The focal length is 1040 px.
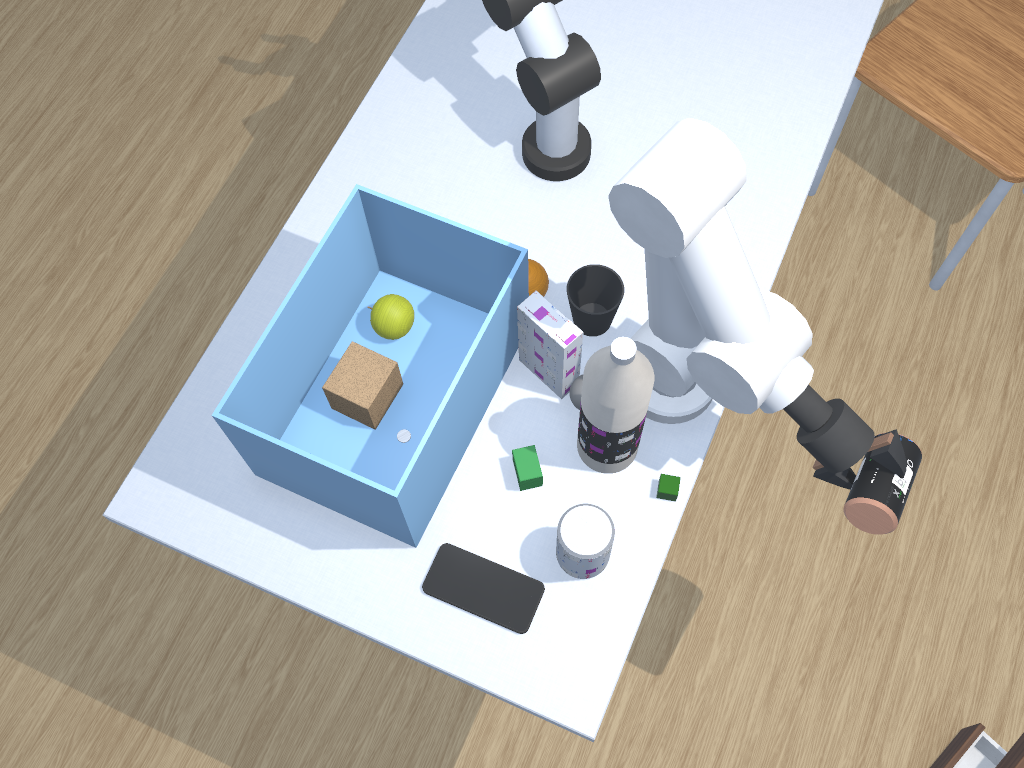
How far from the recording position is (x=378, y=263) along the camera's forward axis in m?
1.609

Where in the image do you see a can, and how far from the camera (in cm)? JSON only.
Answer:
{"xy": [584, 540], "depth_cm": 133.0}

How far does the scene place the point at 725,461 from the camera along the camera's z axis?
2306 millimetres

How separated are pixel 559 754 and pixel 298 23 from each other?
202.5cm

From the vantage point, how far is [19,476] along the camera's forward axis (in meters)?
2.329

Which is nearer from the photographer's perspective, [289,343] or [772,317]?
[772,317]

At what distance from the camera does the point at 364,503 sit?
52.99 inches

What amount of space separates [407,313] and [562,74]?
41.2cm

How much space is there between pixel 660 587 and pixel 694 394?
2.668 feet

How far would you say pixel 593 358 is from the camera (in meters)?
1.286

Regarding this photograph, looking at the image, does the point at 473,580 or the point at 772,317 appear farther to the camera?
the point at 473,580

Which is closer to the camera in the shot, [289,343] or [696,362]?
[696,362]

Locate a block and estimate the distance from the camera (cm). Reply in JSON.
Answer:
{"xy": [527, 467], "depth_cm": 144.5}

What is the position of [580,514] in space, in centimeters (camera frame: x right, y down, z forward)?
(8.9, 16.9, 134.5)

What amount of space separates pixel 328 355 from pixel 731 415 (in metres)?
1.109

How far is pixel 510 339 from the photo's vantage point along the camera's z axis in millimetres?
1496

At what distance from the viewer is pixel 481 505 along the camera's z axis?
1.468m

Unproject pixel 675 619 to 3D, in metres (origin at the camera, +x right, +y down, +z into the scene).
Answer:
(0.340, 0.489, 2.163)

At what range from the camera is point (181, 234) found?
2588mm
